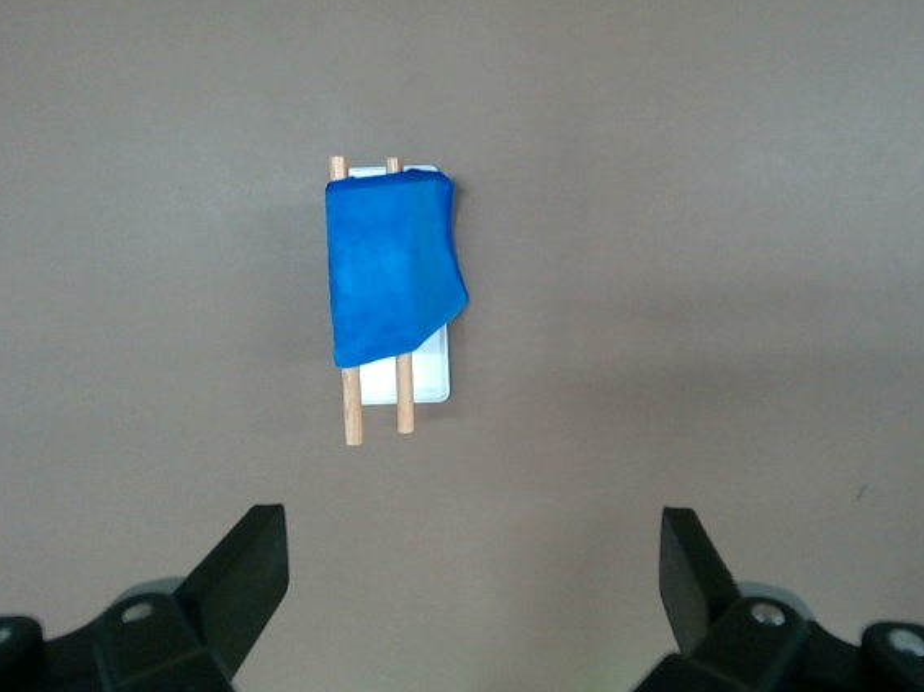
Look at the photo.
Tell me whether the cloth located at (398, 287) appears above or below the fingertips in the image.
above

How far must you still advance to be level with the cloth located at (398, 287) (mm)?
379

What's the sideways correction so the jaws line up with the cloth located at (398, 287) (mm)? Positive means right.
-88

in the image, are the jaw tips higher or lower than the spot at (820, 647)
higher

